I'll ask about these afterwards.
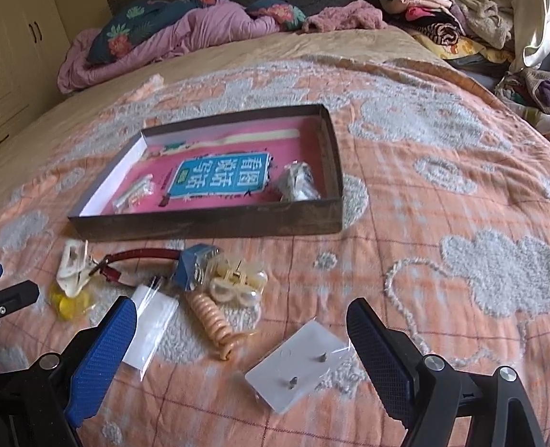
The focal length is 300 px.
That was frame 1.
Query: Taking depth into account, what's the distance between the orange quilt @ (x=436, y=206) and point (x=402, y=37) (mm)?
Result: approx. 1098 mm
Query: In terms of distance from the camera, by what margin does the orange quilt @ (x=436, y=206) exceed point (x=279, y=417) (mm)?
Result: approx. 104 mm
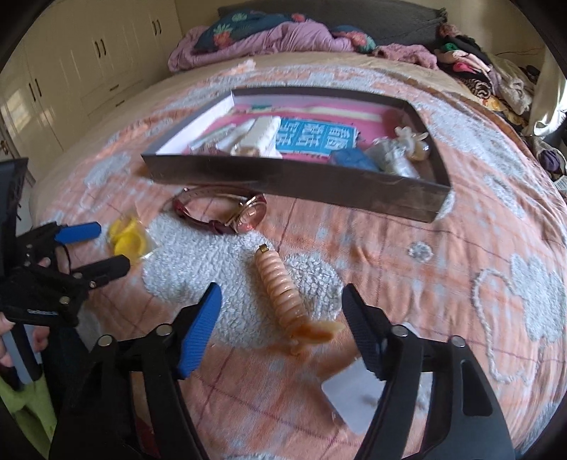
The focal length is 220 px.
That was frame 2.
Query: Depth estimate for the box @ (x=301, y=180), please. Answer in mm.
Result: approx. 166 mm
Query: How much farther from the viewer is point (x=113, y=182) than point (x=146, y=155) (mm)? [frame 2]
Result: approx. 54 mm
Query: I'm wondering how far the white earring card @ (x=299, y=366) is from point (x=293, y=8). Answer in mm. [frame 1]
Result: approx. 1653 mm
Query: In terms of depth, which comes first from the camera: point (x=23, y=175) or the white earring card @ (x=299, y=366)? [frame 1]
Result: the white earring card @ (x=299, y=366)
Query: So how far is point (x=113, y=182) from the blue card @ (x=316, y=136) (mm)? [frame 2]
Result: approx. 295 mm
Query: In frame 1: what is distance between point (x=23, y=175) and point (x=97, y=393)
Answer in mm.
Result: approx. 782 mm
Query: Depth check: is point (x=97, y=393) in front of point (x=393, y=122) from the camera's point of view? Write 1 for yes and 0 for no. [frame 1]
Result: 1
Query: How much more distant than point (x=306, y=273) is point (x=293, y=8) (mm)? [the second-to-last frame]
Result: approx. 1028 mm
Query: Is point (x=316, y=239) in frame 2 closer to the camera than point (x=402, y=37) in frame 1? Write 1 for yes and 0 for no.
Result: 1
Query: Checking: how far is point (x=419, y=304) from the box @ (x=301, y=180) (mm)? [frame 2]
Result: approx. 126 mm
